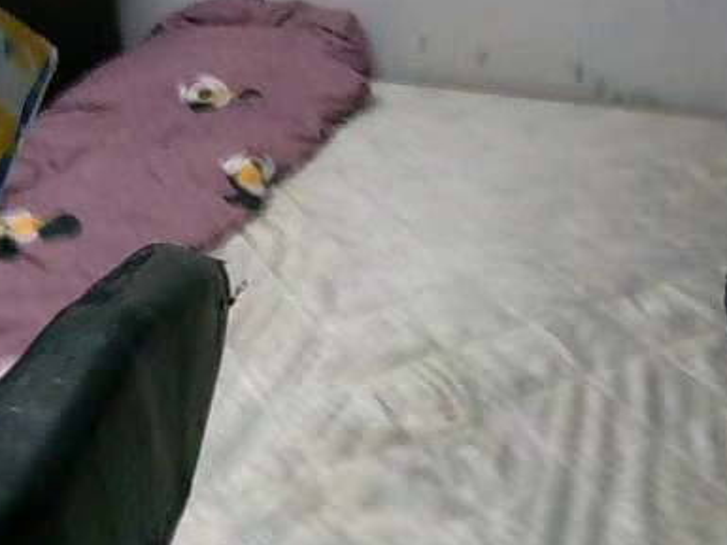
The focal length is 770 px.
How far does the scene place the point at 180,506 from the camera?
9.1cm

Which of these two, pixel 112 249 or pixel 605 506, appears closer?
pixel 605 506

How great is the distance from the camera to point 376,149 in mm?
1202

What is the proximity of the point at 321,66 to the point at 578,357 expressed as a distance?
77.6 centimetres

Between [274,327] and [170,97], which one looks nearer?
[274,327]

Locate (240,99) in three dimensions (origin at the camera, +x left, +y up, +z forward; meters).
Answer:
(0.205, 0.294, 1.303)

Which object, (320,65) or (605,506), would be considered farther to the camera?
(320,65)

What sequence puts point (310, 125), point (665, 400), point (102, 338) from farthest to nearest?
point (310, 125)
point (665, 400)
point (102, 338)

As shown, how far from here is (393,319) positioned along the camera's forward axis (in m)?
0.827

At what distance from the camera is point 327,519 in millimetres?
613

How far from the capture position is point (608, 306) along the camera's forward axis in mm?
835

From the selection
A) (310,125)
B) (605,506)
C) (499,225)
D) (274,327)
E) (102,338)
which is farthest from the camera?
(310,125)

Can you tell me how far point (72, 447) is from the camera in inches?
2.51

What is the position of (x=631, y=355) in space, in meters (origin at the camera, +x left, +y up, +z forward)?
(-0.271, -0.084, 0.766)

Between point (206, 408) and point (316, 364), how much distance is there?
67.3cm

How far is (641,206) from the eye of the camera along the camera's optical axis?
1.028 meters

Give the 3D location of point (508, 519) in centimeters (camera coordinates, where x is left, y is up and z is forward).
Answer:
(-11.4, -19.2, 60.5)

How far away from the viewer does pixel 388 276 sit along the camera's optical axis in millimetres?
898

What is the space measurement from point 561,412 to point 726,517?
16.1 centimetres

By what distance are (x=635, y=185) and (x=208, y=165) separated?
0.609 metres

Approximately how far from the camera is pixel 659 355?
76.4 cm

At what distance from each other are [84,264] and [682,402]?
652 millimetres

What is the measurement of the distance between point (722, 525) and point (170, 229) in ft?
2.245
